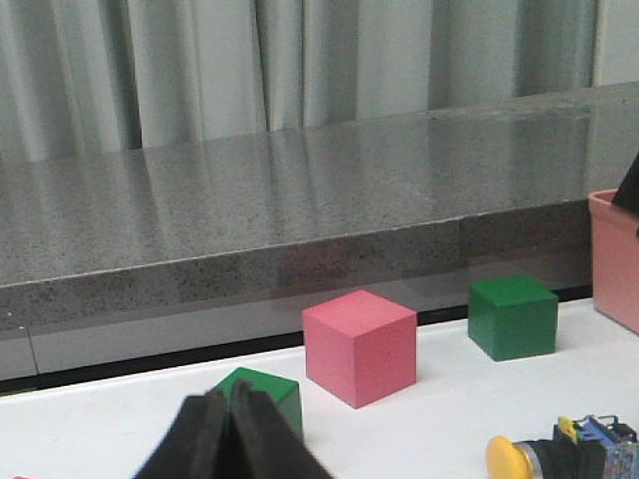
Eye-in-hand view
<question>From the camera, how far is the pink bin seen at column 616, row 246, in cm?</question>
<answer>Approximately 51.6 centimeters.</answer>
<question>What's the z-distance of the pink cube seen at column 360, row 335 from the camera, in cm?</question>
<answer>Around 44.9 centimeters.</answer>
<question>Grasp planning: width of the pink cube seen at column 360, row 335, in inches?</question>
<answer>About 3.2 inches, judging by the image.</answer>
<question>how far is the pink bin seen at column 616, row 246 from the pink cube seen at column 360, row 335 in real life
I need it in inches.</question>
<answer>Estimated: 9.3 inches.</answer>
